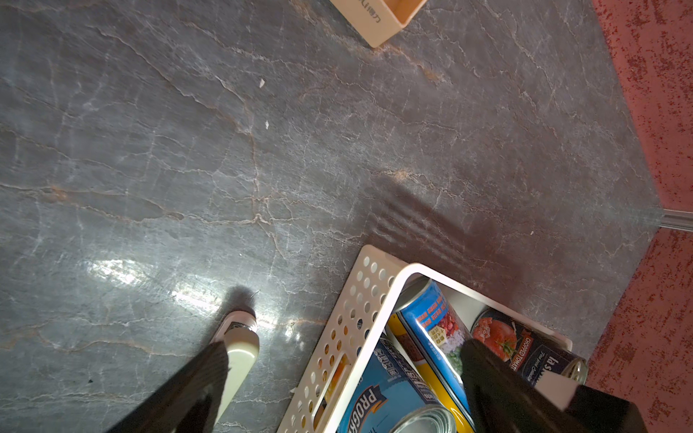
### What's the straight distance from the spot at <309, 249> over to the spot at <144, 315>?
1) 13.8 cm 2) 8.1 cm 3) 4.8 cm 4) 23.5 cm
1

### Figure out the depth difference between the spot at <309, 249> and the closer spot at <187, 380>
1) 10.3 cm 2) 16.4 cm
2

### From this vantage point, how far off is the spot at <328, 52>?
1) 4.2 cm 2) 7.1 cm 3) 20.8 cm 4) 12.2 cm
3

